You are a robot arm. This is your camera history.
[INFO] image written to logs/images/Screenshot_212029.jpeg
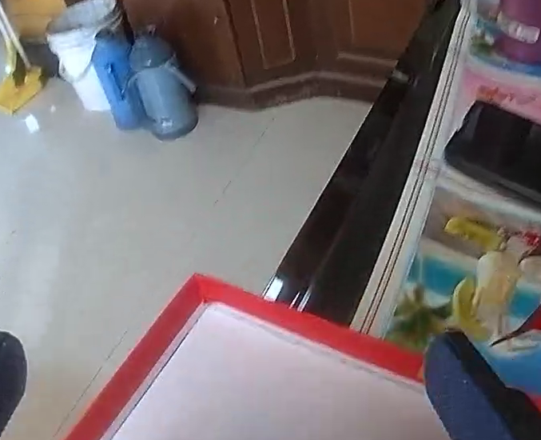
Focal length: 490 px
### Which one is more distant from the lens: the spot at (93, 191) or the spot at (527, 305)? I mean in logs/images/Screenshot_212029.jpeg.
the spot at (93, 191)

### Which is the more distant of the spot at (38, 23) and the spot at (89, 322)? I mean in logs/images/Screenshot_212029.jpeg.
the spot at (38, 23)

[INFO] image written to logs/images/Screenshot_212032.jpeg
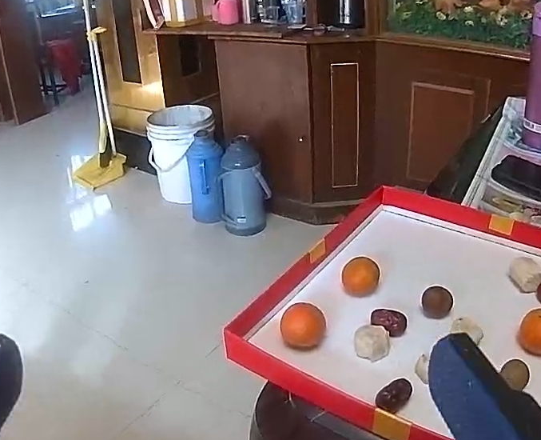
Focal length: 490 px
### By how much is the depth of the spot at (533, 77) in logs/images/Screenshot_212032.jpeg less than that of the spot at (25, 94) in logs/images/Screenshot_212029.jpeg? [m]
1.31 m

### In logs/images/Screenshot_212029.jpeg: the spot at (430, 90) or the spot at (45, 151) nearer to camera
the spot at (430, 90)

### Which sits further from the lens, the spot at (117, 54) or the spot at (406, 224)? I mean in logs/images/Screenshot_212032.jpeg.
the spot at (117, 54)

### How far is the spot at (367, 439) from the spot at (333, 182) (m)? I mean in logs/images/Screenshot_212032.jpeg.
1.64 m

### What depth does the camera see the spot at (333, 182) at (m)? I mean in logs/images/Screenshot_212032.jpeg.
1.91 m

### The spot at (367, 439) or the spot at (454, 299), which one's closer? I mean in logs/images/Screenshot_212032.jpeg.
the spot at (367, 439)

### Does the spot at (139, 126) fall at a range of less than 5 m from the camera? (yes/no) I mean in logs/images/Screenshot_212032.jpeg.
yes

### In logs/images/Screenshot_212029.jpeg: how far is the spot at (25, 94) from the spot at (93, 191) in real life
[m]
0.84 m

